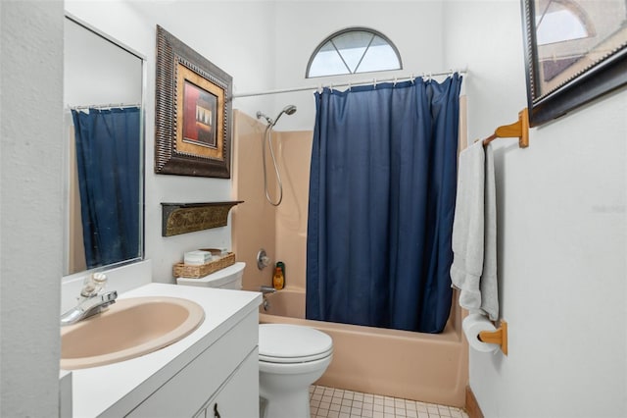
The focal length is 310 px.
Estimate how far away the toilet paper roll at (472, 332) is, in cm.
120.5
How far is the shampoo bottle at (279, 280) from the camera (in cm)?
262.1
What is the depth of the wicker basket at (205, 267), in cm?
144.1
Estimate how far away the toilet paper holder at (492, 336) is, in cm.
117.1
